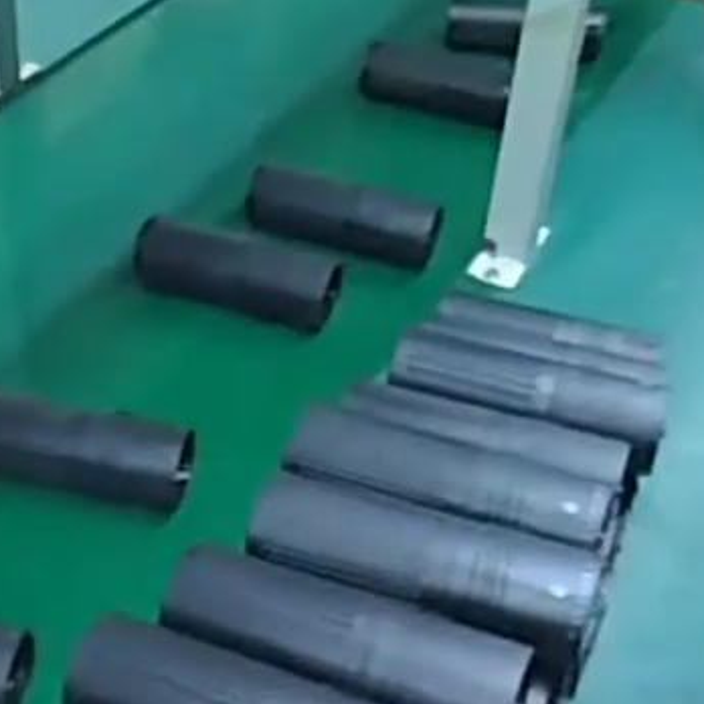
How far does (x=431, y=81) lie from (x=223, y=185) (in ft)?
0.77

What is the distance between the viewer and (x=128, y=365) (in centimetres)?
118.5

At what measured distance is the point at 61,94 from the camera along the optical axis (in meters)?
1.44

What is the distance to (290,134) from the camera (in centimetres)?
139.6

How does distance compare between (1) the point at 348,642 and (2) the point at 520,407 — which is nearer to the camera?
(1) the point at 348,642

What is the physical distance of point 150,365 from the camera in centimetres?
118.3

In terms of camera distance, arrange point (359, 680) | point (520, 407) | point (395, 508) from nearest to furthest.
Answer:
point (359, 680) < point (395, 508) < point (520, 407)

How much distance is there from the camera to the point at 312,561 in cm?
64.4

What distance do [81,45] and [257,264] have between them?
528 millimetres

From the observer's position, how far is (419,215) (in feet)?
3.81

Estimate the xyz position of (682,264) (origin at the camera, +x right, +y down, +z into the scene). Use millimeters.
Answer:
(287, -77, 1235)

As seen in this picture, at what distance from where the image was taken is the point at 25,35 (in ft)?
4.81

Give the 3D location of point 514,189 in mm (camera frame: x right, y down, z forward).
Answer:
(130, -132, 1131)

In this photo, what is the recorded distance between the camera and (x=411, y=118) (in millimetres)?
1385

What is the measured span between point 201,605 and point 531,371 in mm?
291

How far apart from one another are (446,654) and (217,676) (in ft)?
0.32

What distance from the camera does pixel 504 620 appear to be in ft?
2.04

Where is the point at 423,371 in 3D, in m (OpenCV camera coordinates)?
(0.042, 0.012, 0.832)

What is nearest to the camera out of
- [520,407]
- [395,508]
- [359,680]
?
[359,680]

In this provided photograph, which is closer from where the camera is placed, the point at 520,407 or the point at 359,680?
the point at 359,680

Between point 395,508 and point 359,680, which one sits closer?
point 359,680

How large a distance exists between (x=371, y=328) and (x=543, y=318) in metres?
0.19

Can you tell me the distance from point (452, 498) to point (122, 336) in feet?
1.86
